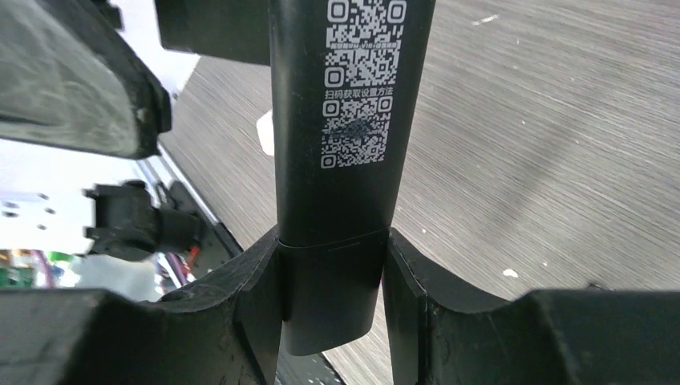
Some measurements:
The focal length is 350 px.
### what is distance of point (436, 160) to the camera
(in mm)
340 millimetres

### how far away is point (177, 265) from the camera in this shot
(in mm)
520 millimetres

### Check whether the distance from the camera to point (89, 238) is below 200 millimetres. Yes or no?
No

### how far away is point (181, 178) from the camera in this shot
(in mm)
561 millimetres

